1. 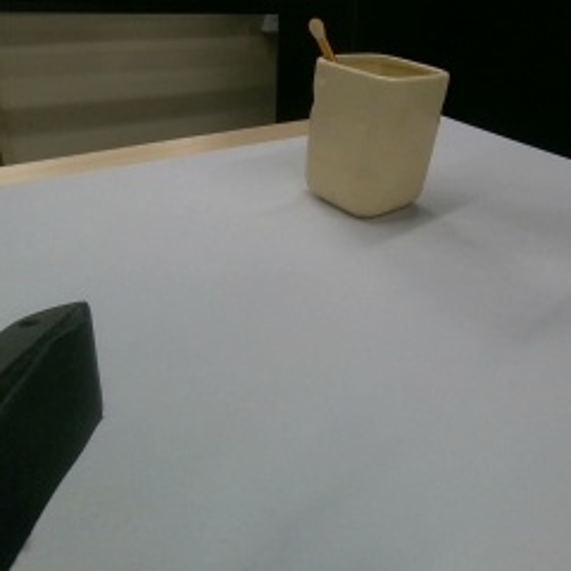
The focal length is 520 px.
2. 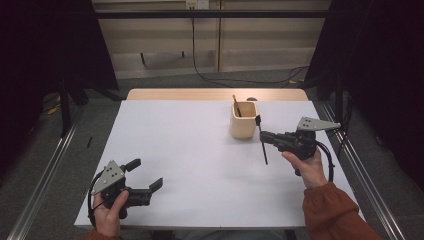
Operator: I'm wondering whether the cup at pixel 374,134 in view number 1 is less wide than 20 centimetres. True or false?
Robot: True.
